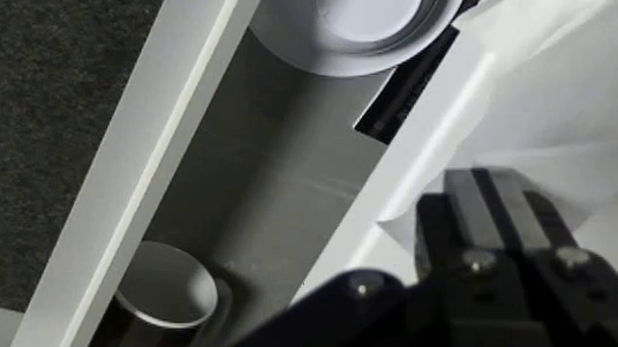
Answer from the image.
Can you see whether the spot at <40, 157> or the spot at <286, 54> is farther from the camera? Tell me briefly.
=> The spot at <40, 157>, by depth.
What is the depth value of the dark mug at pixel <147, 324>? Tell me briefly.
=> About 572 millimetres.
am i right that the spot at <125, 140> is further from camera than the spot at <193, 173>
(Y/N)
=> N
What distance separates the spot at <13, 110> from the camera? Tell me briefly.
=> Estimated at 1323 millimetres.
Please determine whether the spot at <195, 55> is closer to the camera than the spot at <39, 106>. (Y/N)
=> Y
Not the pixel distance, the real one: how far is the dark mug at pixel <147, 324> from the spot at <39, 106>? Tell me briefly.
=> Looks like 856 millimetres.
